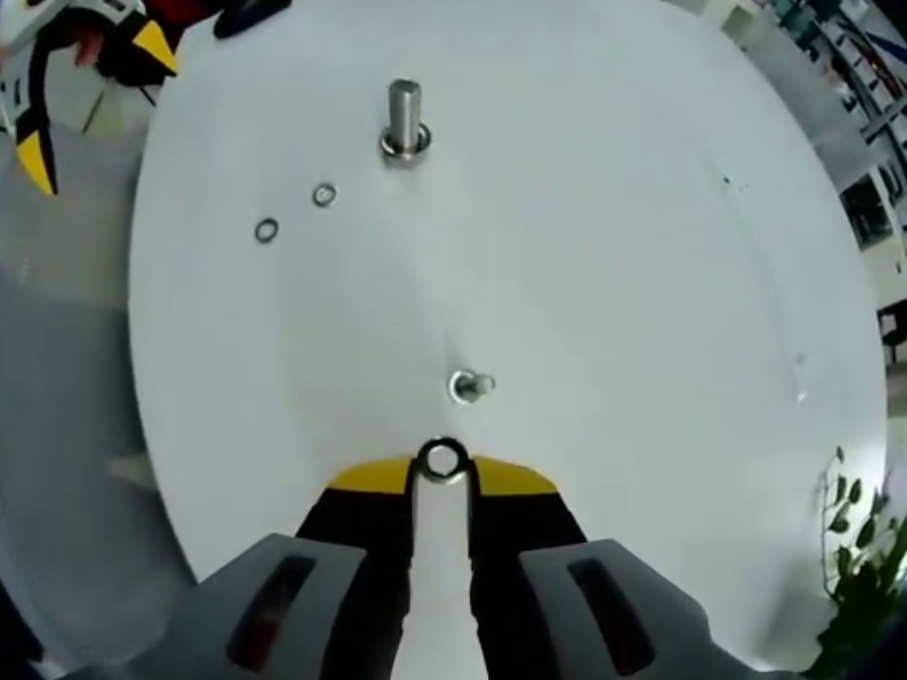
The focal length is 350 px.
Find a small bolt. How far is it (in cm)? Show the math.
Pixel: (467, 386)
Edges: (447, 387), (494, 387)
Size in the image = 494 - 447 = 47 px
True size ≈ 2.8 cm
Distance = focal length × true size / size in the image = 350 × 2.8 / 47 = 20.9 cm
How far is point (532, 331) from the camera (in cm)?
21.4
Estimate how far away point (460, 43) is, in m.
0.288
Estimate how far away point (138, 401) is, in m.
0.187
